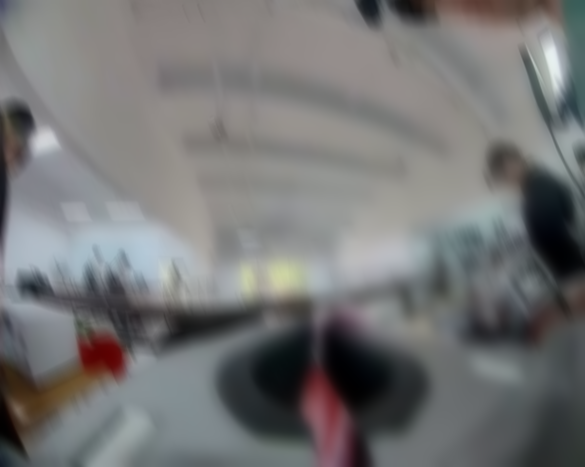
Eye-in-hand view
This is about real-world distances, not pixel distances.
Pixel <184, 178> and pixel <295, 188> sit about 3.03 metres from each other.
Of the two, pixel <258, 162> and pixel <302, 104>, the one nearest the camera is pixel <302, 104>.
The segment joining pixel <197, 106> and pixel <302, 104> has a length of 1.75 metres.
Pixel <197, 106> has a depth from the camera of 2.35 metres.
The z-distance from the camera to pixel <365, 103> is 2.29 metres.
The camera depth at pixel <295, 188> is 5.19 metres.
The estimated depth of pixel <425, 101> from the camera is 1.98 metres.
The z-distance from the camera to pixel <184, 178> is 3.75 metres.
